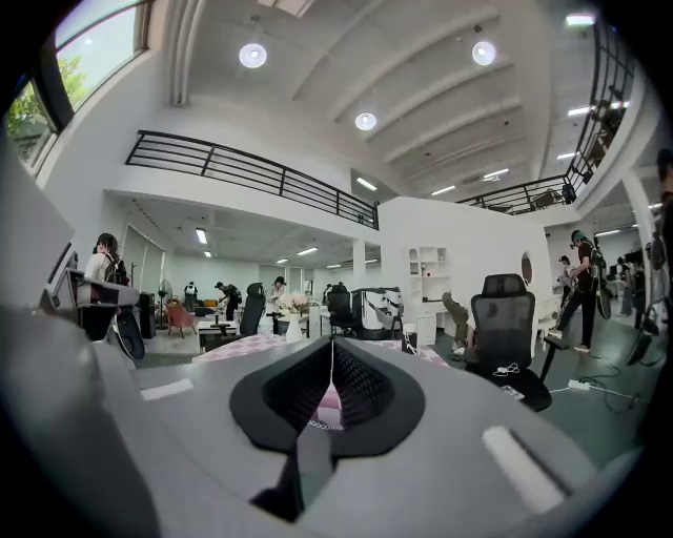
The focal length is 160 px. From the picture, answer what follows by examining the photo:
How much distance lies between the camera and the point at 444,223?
303.4 centimetres

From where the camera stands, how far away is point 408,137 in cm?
415.0

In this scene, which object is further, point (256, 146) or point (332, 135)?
point (332, 135)

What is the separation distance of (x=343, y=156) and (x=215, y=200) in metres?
3.910

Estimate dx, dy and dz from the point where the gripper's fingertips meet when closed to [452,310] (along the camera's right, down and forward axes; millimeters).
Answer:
(1755, 646, 1874)

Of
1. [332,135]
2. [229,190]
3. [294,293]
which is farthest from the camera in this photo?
[332,135]

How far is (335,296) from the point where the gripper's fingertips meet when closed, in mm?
3177

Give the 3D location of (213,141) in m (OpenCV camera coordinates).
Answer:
(-2.407, -2.440, 2.210)

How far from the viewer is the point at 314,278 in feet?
22.070

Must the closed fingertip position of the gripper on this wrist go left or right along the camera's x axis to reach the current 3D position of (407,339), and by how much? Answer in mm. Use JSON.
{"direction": "right", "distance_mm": 384}

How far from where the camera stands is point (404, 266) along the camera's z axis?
3.178 metres

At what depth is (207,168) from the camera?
2.091 meters

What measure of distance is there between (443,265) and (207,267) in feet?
23.409

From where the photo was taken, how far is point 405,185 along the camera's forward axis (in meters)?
5.994

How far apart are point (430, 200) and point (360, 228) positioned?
189.7cm

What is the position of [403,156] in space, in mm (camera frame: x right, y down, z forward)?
(2516, -3957, 4899)

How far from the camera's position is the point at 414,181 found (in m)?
5.765

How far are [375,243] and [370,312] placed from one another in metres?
2.118

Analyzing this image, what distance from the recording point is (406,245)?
316.1 cm

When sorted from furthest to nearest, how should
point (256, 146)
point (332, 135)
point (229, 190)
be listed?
point (332, 135), point (256, 146), point (229, 190)

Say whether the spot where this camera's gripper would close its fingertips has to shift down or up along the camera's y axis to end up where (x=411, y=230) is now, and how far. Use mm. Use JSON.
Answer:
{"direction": "up", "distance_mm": 838}

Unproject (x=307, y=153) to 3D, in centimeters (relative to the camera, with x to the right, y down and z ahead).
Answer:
(-71.5, -288.6, 364.9)

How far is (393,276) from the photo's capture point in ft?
12.418

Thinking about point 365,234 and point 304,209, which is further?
point 365,234

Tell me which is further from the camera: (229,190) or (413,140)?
(413,140)

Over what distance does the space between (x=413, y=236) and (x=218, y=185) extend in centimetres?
405.6

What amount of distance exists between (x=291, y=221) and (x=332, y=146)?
3.032 m
